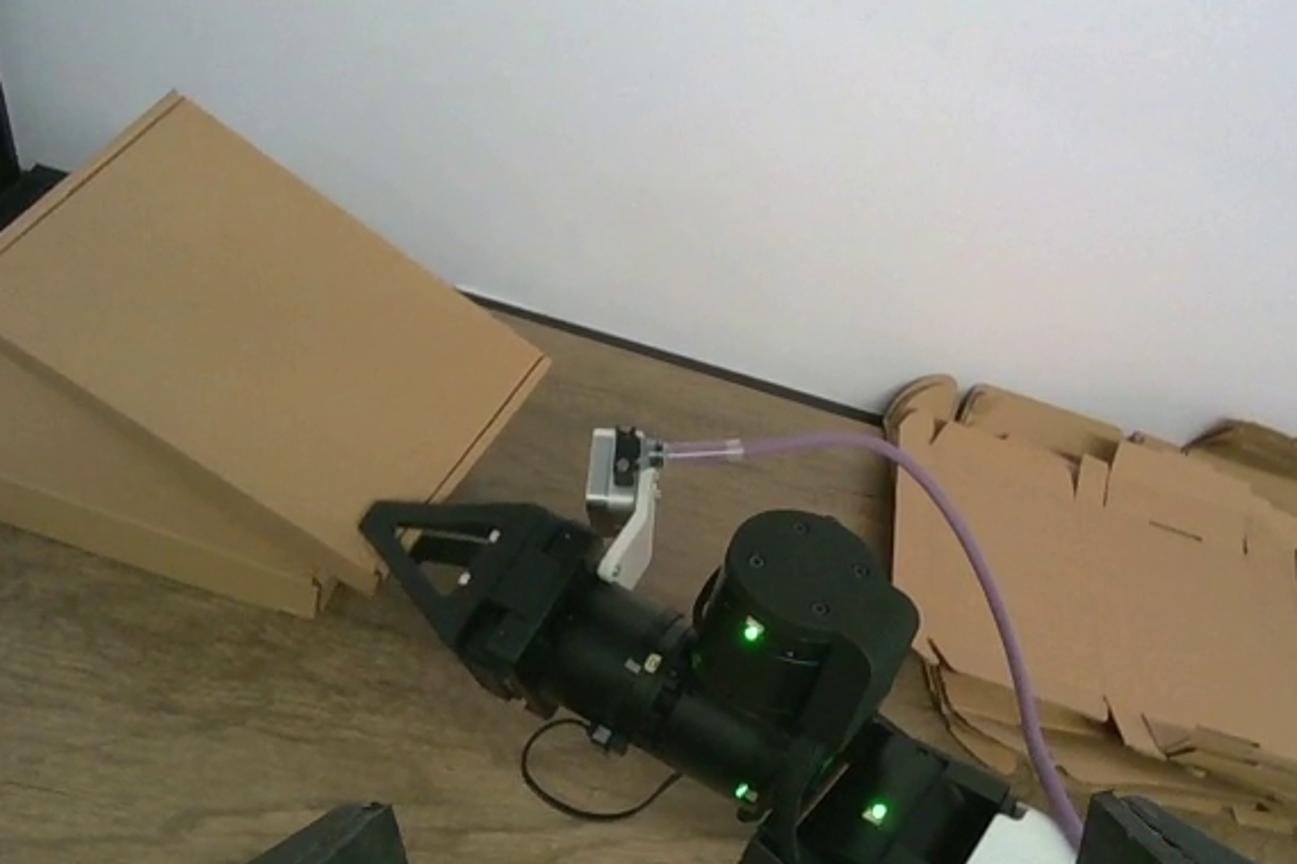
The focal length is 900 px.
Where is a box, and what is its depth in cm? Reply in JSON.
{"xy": [265, 361], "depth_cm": 38.5}
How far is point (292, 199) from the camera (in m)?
0.409
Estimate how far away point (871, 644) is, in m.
0.291
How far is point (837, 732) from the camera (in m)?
0.307
